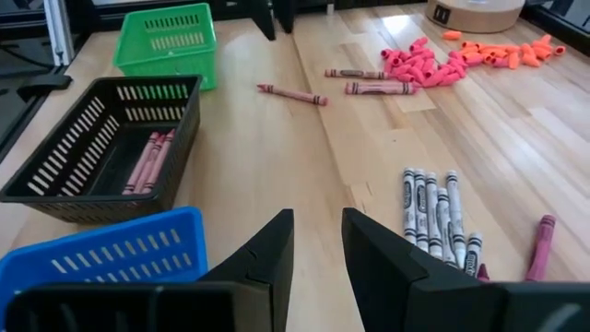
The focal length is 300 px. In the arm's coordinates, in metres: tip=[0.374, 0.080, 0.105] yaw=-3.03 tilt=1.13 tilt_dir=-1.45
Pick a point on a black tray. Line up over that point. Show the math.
Black tray: at (101, 151)
Going straight down, the gripper lands at: (316, 322)
Error right in the image ≈ -0.202 m
Error up in the image ≈ 0.153 m
Image right, in the arm's axes = (cos(yaw), sin(yaw)) = (cos(-3.03), sin(-3.03)) = (-0.994, -0.111)
Image up, in the arm's axes = (-sin(yaw), cos(yaw)) = (0.111, -0.994)
Move = error right · image right + error up · image up = -0.202 · (-0.994, -0.111) + 0.153 · (0.111, -0.994) = (0.218, -0.130) m
Target = tip + move = (0.374, 0.080) + (0.218, -0.130) = (0.592, -0.050) m
Length of the move = √(0.218² + (-0.130)²) = 0.254 m
Lined up before the move (within 0.02 m)? 0.254 ≥ 0.02, so no
